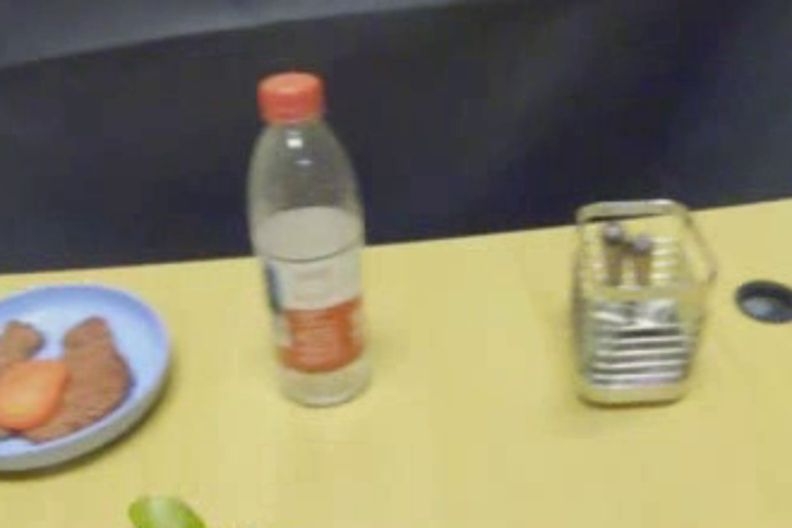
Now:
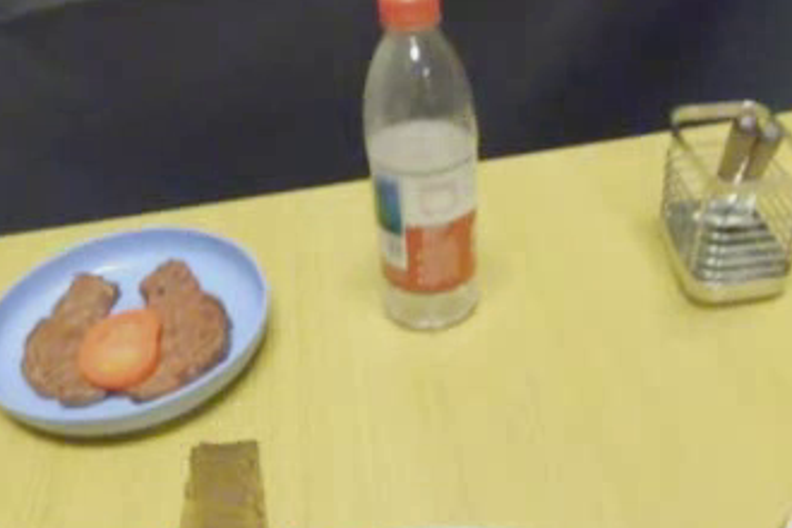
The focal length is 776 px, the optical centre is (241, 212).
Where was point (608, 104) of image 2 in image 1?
[567, 186]
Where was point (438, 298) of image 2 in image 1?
[323, 377]
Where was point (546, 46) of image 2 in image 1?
[500, 126]
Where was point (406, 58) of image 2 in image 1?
[286, 149]
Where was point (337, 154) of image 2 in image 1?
hidden
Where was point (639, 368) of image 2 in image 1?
[509, 461]
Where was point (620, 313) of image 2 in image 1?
[507, 403]
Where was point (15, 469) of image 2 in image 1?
out of view
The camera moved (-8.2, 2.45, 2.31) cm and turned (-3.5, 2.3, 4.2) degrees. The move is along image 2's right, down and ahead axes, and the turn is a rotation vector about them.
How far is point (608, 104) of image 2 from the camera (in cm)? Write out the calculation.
In image 1: (567, 186)
Lens distortion: too large to triangulate
Depth: about 74.4 cm
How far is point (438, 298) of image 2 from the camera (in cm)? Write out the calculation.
In image 1: (323, 377)
Lens distortion: too large to triangulate
Depth: about 45.7 cm
